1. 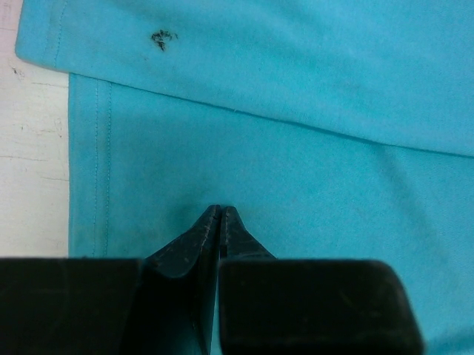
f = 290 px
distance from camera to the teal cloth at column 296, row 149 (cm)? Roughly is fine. 15
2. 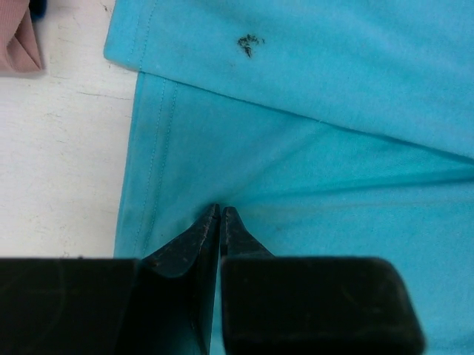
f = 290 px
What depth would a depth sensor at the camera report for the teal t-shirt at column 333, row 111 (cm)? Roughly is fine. 14
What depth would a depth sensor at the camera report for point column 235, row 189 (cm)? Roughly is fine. 15
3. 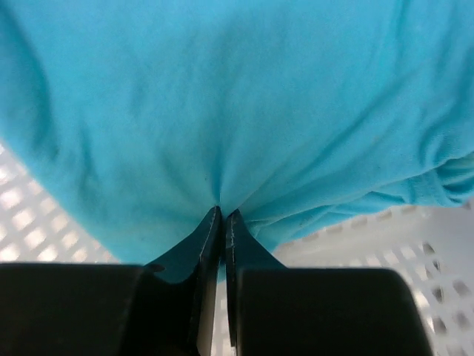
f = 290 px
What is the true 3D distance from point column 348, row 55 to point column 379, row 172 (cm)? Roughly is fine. 6
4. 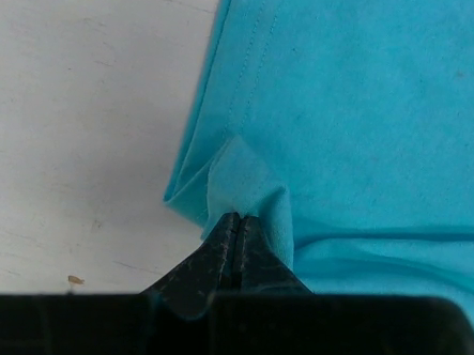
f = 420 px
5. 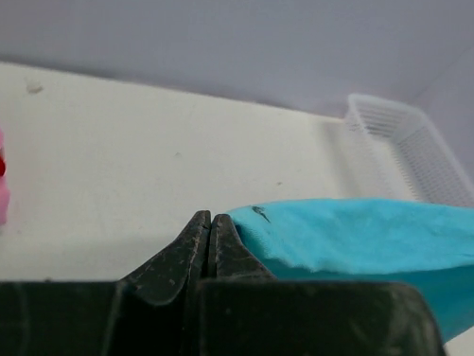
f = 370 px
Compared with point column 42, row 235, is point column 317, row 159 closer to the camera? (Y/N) N
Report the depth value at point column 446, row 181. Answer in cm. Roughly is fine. 86
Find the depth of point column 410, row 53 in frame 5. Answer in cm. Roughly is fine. 83
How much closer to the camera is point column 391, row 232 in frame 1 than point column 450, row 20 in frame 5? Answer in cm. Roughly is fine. 62
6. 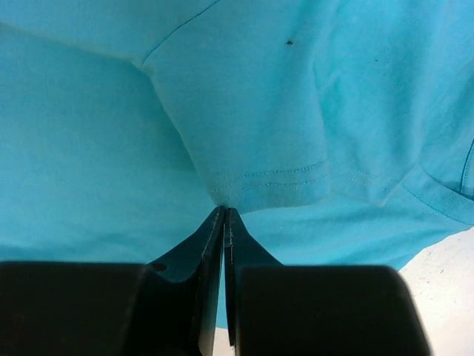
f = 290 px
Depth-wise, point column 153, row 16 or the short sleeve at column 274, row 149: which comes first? point column 153, row 16
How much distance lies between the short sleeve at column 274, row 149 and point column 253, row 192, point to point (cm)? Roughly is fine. 3
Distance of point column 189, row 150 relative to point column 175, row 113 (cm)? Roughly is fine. 2
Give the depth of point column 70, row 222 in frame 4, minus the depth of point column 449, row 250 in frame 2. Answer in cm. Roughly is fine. 4
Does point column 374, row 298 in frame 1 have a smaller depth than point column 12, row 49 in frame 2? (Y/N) Y
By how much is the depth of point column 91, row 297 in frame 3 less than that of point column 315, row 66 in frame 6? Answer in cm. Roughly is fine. 11
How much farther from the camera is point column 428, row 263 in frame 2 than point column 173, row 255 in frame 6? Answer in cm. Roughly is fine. 6
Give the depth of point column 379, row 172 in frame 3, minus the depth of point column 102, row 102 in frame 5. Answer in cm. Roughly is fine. -51
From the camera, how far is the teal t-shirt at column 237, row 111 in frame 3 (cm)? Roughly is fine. 14
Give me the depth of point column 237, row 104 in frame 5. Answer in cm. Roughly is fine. 81
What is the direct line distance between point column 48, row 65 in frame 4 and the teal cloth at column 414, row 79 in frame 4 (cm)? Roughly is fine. 14
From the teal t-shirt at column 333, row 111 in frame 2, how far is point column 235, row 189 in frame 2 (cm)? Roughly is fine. 6
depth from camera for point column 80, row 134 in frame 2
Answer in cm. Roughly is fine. 16
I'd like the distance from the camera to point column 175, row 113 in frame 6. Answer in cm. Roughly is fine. 15
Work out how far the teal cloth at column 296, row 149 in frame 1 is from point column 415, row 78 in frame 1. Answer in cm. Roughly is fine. 7
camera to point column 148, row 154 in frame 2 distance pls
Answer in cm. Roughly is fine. 15
